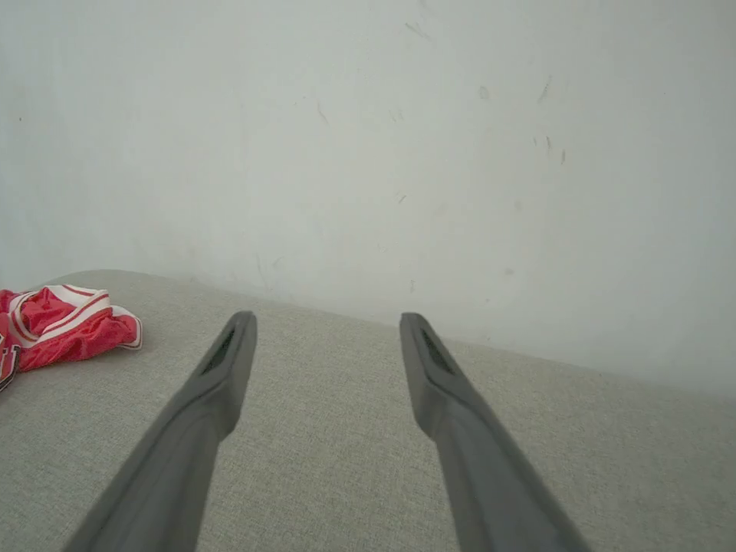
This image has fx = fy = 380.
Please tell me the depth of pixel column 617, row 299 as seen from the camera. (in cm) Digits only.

49.0

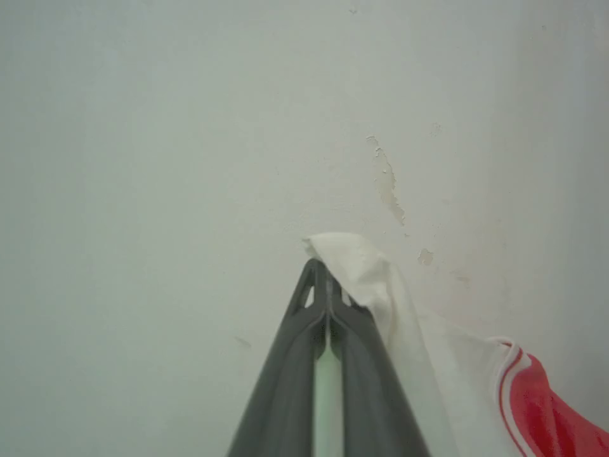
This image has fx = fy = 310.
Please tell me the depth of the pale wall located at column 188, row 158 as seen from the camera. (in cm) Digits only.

25.0

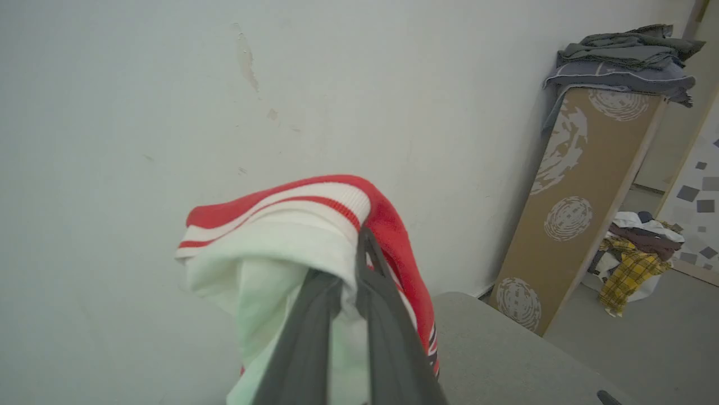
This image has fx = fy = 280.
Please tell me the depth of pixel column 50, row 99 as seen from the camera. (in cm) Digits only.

28.2

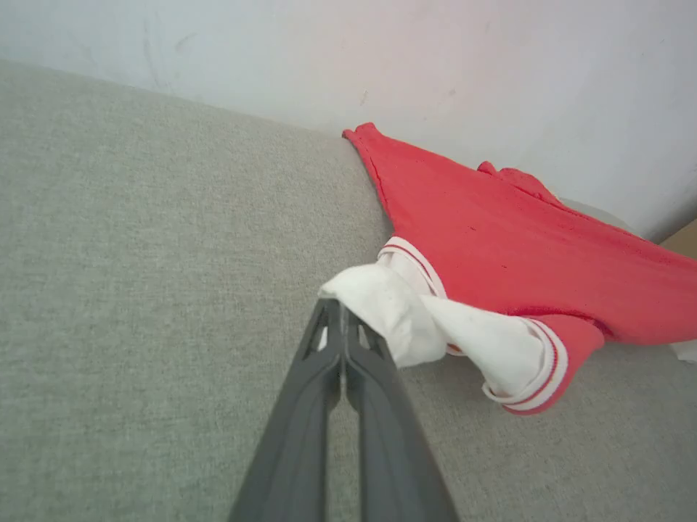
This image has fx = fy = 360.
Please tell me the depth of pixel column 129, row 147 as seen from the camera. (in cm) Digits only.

22.9

